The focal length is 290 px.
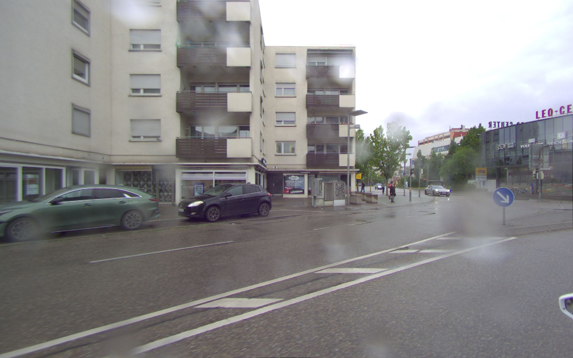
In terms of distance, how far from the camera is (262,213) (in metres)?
13.5

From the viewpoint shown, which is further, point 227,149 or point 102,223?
point 227,149

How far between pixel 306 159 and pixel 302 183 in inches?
92.3

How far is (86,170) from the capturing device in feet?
56.8

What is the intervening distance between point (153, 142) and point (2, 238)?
11.8 m

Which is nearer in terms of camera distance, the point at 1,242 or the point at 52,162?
the point at 1,242

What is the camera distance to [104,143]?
18.2 metres

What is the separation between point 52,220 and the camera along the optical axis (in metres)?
8.15

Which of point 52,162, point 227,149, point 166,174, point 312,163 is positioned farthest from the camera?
point 312,163

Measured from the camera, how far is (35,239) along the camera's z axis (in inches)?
307

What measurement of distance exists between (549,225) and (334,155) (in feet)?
65.6

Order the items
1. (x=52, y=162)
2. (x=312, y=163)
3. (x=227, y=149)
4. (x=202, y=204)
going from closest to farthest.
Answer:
1. (x=202, y=204)
2. (x=52, y=162)
3. (x=227, y=149)
4. (x=312, y=163)

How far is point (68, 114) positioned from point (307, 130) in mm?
18881

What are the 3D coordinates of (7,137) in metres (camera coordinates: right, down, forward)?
(-11.37, -1.68, 11.86)

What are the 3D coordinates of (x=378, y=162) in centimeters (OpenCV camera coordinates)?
(1189, -238, 3874)

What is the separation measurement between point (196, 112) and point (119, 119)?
186 inches

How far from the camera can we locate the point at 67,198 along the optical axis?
841 cm

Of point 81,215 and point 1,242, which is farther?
point 81,215

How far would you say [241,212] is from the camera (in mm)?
13703

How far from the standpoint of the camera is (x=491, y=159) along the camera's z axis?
206 feet

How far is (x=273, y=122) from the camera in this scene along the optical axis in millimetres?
28774

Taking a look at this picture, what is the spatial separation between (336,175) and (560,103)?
4326 centimetres

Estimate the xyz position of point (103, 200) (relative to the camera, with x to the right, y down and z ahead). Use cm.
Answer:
(-571, 55, 905)
